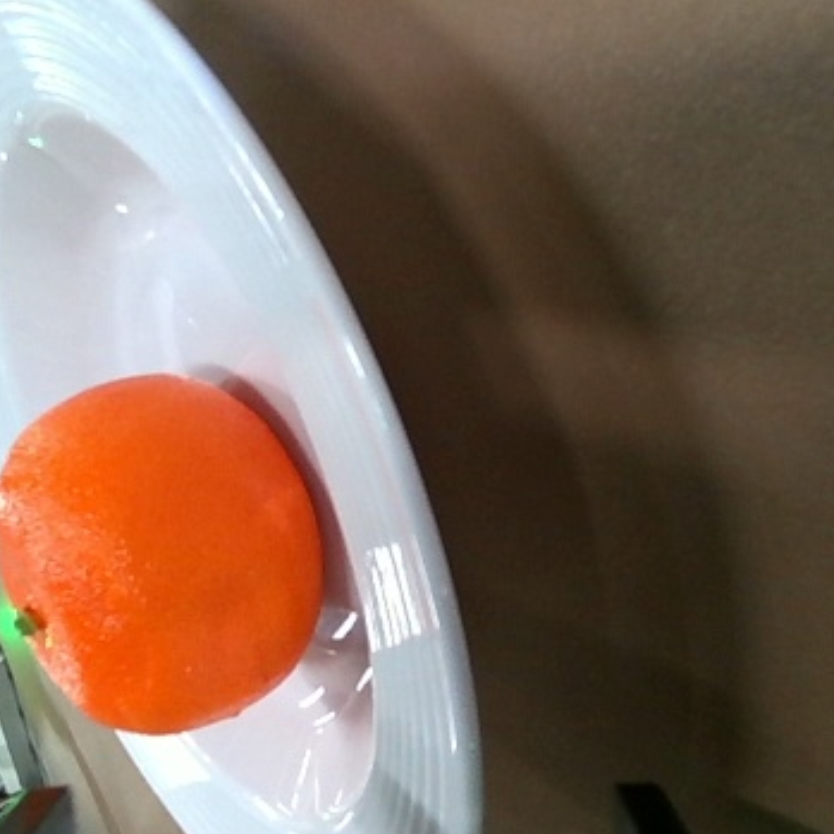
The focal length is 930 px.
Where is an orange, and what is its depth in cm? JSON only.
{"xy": [154, 519], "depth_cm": 17.0}
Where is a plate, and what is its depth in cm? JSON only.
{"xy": [111, 225], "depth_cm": 20.8}
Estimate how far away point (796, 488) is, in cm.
11.1
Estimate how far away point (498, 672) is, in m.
0.174
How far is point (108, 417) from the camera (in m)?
0.181
